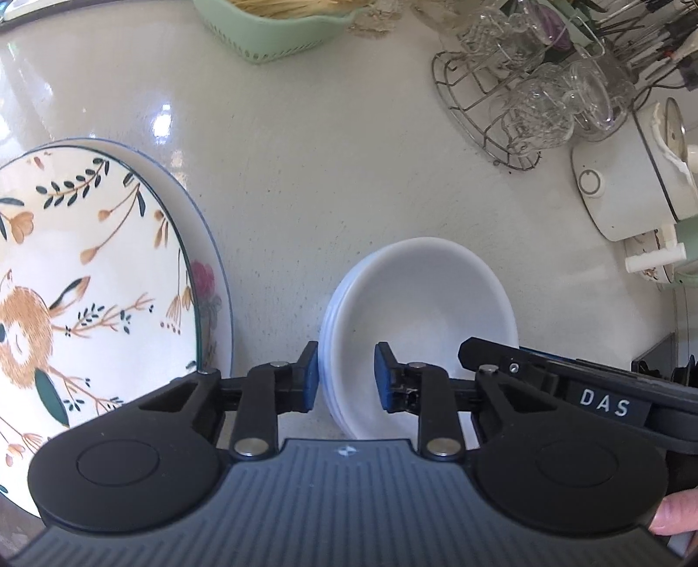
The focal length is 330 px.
What depth would a depth sensor at the camera report for the surface at x=551, y=368, in millimetres?
=> 121 mm
Camera distance of the surface at x=333, y=185, in millimetres?
=> 216 mm
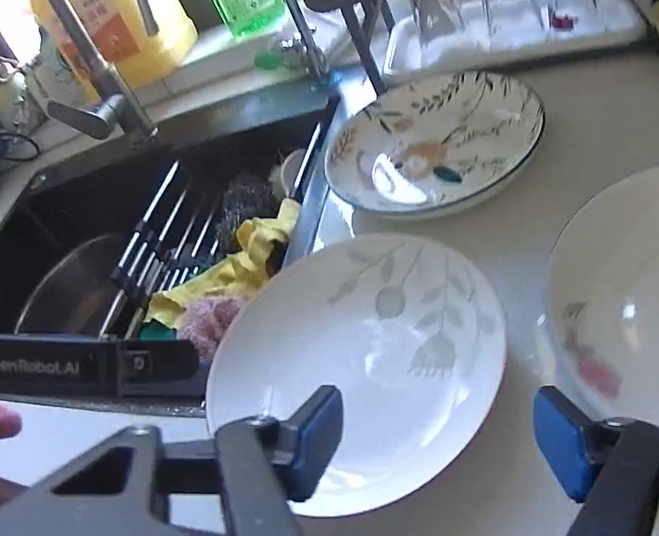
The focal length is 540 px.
What depth would a depth sensor at the camera report for the surface at x=518, y=199, in millimetres?
=> 373 mm
Camera distance of the surface at x=205, y=309, in millimetres?
=> 462 mm
